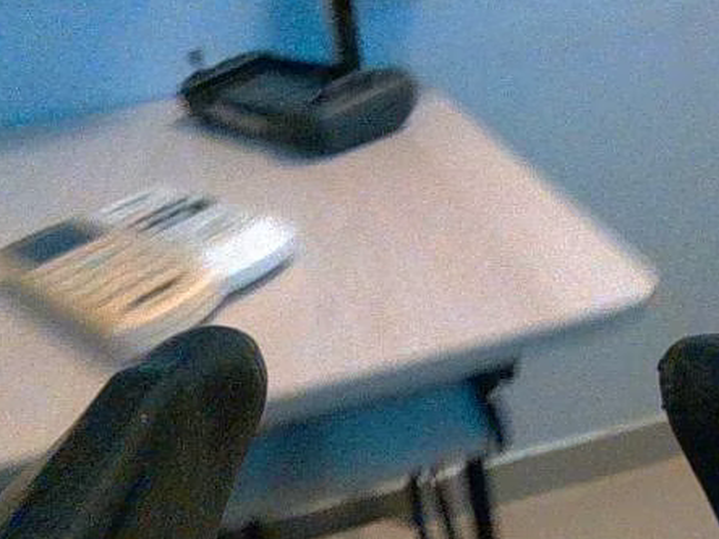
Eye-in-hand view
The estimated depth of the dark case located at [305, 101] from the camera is 43.4 cm.
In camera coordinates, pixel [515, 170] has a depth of 35.8 cm.
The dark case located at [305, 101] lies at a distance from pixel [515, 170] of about 15.2 cm.
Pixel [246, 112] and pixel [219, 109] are 3.8 cm apart.
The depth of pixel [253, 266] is 29.1 cm.
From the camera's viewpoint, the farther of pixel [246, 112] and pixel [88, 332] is pixel [246, 112].
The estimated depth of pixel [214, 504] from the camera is 8.6 cm.
